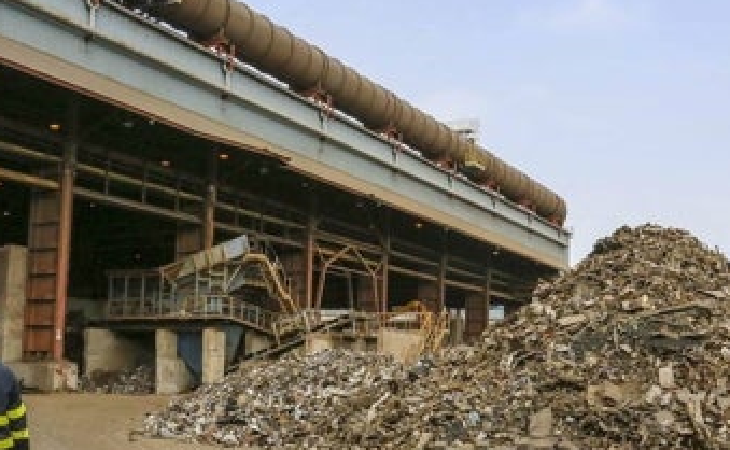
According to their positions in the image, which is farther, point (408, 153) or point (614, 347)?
point (408, 153)

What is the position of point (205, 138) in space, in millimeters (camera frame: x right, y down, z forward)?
(-5047, -2731, 28725)

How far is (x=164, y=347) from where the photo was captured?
2879 centimetres

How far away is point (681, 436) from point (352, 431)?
4931mm

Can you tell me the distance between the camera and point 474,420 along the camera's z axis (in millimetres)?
11595

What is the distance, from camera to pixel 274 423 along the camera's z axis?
54.8ft

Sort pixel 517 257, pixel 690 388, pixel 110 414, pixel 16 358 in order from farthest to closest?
pixel 517 257 → pixel 16 358 → pixel 110 414 → pixel 690 388

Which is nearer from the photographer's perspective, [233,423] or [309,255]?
[233,423]

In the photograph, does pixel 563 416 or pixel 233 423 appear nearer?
pixel 563 416

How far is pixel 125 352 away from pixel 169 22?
11.2 meters

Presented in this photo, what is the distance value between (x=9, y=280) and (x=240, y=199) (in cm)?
1045

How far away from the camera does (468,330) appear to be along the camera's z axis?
55096 mm

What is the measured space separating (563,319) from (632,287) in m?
1.28

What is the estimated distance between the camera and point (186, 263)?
29.8 meters

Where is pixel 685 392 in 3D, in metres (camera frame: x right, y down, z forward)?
(4.07, 2.13, 10.78)

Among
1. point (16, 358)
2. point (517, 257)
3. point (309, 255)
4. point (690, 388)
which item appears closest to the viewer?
point (690, 388)

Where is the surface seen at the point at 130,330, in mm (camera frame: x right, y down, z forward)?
(-7745, 3523, 29746)

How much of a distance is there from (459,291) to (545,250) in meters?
6.44

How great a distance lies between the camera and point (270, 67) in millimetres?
34066

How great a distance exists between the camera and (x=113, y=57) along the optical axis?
2667cm

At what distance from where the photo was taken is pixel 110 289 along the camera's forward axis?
30642mm

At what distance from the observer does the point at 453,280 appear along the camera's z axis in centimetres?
5190

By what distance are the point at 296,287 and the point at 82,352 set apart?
30.8 feet
